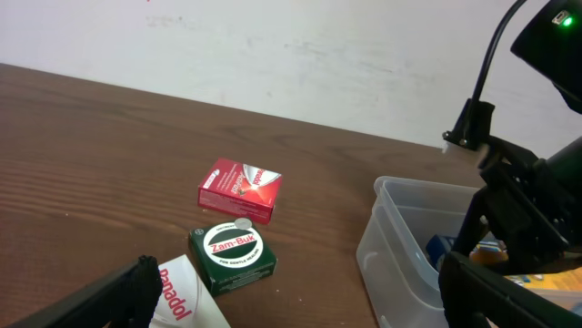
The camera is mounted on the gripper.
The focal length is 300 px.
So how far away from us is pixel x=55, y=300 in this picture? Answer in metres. 0.226m
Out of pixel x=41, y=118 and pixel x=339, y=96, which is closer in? pixel x=41, y=118
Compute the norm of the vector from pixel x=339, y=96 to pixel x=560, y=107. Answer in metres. 0.484m
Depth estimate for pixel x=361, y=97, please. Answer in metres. 0.602m
